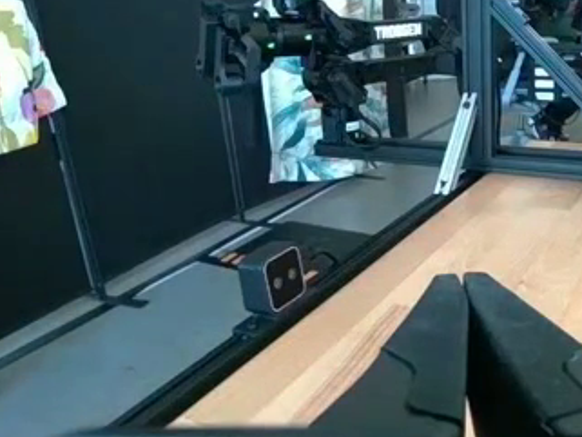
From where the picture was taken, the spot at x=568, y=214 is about 60 cm away.
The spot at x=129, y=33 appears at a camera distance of 267 cm.
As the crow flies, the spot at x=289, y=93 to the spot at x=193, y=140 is 65 cm.
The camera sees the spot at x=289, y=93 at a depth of 337 cm.
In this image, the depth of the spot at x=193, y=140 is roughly 306 cm.
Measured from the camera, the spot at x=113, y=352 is 230 cm away.
